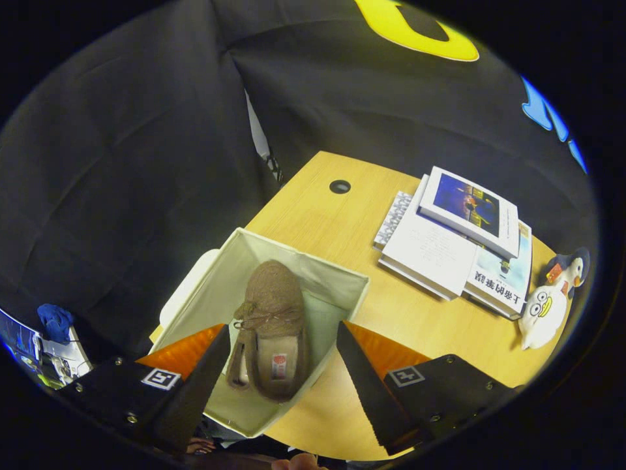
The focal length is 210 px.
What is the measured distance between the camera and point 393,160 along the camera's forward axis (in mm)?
587

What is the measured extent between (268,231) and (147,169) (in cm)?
44.1

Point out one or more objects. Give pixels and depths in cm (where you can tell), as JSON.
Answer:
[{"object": "storage box", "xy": [344, 287], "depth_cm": 27.8}, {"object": "brown shoe", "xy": [269, 326]}]

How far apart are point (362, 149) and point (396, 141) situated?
125mm

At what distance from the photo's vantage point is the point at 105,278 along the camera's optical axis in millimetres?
459

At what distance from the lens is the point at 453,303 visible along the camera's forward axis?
34.0cm

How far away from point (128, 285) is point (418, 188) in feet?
3.252

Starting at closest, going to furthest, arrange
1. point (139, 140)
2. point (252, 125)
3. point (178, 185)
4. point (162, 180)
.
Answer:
point (139, 140) → point (162, 180) → point (178, 185) → point (252, 125)

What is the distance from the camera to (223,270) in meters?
0.285

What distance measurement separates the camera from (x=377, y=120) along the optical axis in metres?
0.504

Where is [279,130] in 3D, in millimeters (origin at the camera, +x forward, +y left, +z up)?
(749, 119, 474)

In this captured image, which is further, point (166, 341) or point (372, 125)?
point (372, 125)

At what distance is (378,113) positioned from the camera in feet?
1.588

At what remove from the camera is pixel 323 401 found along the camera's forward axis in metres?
0.260

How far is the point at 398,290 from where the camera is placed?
380mm

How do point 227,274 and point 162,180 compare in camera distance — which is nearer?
point 227,274

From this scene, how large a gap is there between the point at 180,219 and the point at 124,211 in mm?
230

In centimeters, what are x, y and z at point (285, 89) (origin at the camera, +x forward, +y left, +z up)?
(54.3, 6.7, 54.8)
